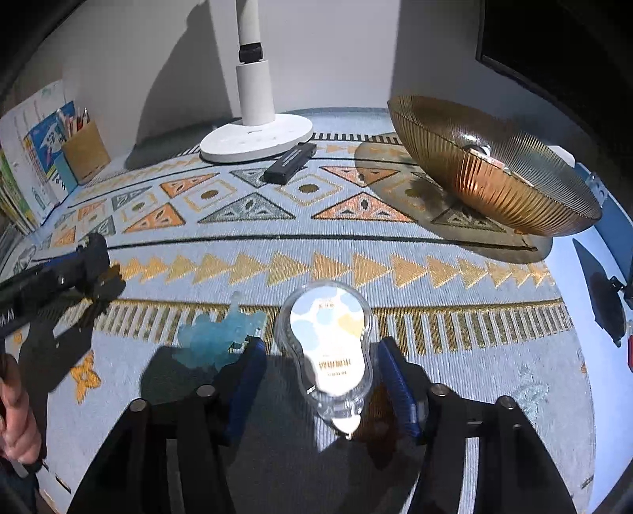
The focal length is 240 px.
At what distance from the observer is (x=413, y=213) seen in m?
0.19

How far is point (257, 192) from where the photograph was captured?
210mm

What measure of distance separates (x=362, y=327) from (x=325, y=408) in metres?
0.04

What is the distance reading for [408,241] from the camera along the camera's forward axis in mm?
170

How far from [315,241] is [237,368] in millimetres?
108

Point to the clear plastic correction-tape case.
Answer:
(328, 344)

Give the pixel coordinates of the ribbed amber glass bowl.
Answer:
(495, 174)

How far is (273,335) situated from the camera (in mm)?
129

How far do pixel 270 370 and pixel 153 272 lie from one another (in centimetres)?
12.1

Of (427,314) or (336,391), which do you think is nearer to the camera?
(336,391)

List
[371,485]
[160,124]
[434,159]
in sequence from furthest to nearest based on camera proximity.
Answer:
1. [160,124]
2. [434,159]
3. [371,485]

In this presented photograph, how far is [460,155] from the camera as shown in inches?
5.10

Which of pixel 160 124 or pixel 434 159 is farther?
pixel 160 124

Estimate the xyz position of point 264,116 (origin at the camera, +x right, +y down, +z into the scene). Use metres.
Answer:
(-0.078, -0.230, 0.281)

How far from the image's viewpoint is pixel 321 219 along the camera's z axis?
184 millimetres

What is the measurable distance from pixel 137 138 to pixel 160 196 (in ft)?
1.00

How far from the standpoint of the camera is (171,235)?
0.18 meters

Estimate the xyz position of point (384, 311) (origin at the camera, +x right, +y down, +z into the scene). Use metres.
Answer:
(0.038, 0.018, 0.136)

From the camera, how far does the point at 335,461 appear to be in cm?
8.9
